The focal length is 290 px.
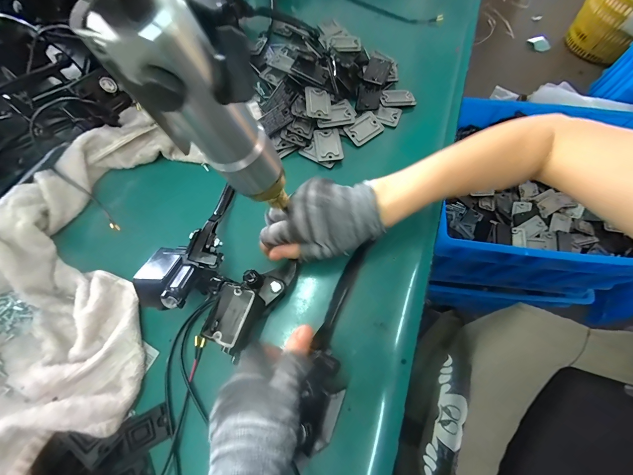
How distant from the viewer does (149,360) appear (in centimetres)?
29.8

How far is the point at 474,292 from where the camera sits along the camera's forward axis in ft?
2.696

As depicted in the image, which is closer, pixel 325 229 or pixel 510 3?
pixel 325 229

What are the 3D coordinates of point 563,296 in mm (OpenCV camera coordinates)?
(697, 166, 805)

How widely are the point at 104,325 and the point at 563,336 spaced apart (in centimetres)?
40.9

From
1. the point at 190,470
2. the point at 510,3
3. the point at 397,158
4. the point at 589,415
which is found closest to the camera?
the point at 589,415

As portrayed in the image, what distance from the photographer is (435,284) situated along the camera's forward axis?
82.5 cm

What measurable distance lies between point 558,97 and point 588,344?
4.758 ft

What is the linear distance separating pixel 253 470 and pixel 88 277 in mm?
273

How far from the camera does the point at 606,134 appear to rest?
0.825 feet

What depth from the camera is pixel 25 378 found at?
276mm

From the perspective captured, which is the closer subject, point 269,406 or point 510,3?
point 269,406

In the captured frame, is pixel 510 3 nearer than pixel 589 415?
No

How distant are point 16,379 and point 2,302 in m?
0.087

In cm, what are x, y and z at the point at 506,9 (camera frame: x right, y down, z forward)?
(120.4, -144.1, 180.4)

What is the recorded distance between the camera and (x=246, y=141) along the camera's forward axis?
0.174 metres

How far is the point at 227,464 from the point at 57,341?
0.789 ft

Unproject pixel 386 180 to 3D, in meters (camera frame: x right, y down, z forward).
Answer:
(0.074, -0.060, 0.301)

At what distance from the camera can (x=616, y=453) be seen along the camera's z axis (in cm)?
16.5

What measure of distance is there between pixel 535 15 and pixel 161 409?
8.955ft

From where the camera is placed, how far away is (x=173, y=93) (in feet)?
0.382

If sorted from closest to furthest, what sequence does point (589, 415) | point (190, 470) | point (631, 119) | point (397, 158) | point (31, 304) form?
point (589, 415) < point (190, 470) < point (31, 304) < point (397, 158) < point (631, 119)

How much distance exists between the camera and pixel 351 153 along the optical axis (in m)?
0.406
